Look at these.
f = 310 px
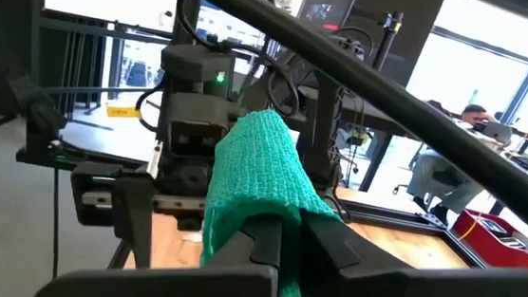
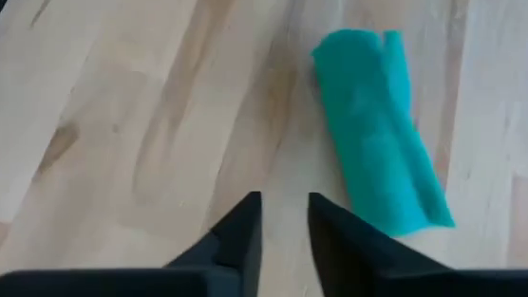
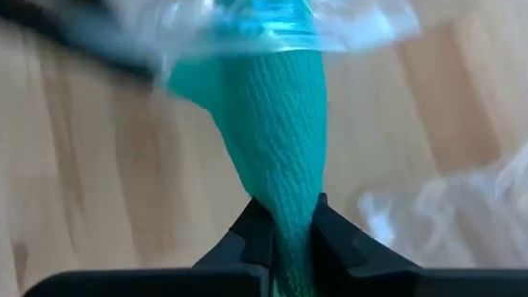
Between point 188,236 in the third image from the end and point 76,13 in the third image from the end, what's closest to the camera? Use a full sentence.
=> Between point 76,13 in the third image from the end and point 188,236 in the third image from the end, the nearer to the camera turns out to be point 188,236 in the third image from the end.
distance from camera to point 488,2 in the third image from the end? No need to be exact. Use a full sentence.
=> The distance between the lens and point 488,2 in the third image from the end is 10 feet.
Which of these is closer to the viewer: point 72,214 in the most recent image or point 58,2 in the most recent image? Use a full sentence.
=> Measured from the camera, the closer of point 72,214 in the most recent image and point 58,2 in the most recent image is point 58,2 in the most recent image.
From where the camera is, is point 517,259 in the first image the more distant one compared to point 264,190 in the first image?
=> yes
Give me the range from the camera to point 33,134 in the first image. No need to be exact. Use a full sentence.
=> In camera coordinates, point 33,134 in the first image has a depth of 2 feet.
